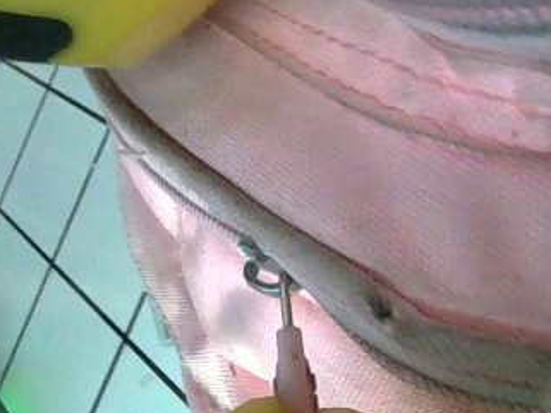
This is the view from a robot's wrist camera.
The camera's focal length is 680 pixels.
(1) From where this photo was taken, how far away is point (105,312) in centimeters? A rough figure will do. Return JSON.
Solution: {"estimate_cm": 40}
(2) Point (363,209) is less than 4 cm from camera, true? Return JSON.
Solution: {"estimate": false}
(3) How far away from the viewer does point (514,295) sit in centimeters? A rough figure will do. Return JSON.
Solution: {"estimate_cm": 8}
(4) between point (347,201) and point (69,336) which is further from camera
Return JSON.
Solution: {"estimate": "point (69,336)"}
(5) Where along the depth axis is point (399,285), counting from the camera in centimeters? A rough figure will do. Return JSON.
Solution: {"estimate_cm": 9}
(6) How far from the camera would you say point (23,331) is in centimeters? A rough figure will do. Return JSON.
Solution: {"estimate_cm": 45}
